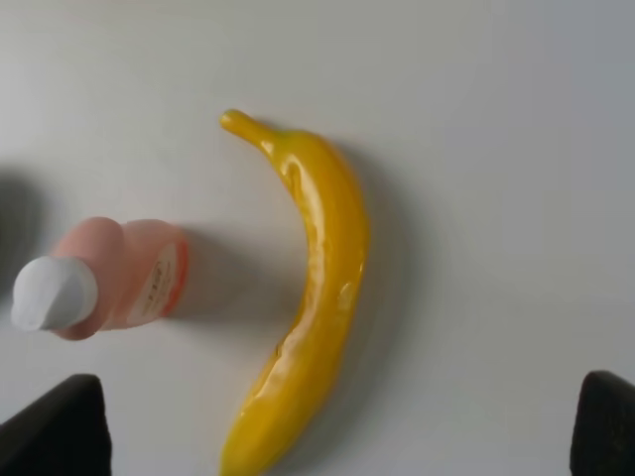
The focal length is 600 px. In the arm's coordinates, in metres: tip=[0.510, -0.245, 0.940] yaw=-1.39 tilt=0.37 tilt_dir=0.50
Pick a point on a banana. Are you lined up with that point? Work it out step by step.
Banana: at (323, 267)
Going straight down, the gripper lands at: (358, 281)
Error right in the picture ~ -0.018 m
Error up in the picture ~ 0.007 m
Picture right, in the arm's axes = (cos(yaw), sin(yaw)) = (cos(-1.39), sin(-1.39)) = (0.180, -0.984)
Picture up, in the arm's axes = (-sin(yaw), cos(yaw)) = (0.984, 0.180)
Move = error right * picture right + error up * picture up = -0.018 * (0.180, -0.984) + 0.007 * (0.984, 0.180) = (0.004, 0.019) m
Target = tip + move = (0.510, -0.245) + (0.004, 0.019) = (0.514, -0.226) m
Distance to move = sqrt(0.004**2 + 0.019**2) = 0.019 m
Lined up (within 0.02 m)? 0.019 < 0.02, so yes
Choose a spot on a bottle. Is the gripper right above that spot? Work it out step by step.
Bottle: at (110, 277)
Going straight down, the gripper lands at: (358, 281)
Error right in the picture ~ -0.099 m
Error up in the picture ~ 0.008 m
Picture right, in the arm's axes = (cos(yaw), sin(yaw)) = (cos(-1.39), sin(-1.39)) = (0.180, -0.984)
Picture up, in the arm's axes = (-sin(yaw), cos(yaw)) = (0.984, 0.180)
Move = error right * picture right + error up * picture up = -0.099 * (0.180, -0.984) + 0.008 * (0.984, 0.180) = (-0.010, 0.099) m
Target = tip + move = (0.510, -0.245) + (-0.010, 0.099) = (0.500, -0.146) m
Distance to move = sqrt((-0.010)**2 + 0.099**2) = 0.100 m
Lined up (within 0.02 m)? 0.100 >= 0.02, so no
